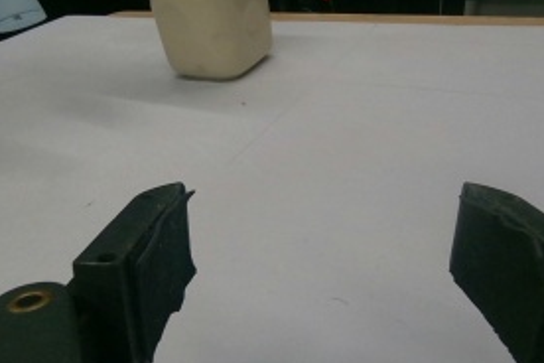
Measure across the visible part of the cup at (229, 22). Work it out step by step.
True size ≈ 9.7 cm
Endpoints: (156, 22), (271, 22)
Size in the image = 271 - 156 = 115 px
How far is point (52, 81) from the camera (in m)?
0.426
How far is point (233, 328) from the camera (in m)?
0.168
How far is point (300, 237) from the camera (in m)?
0.204
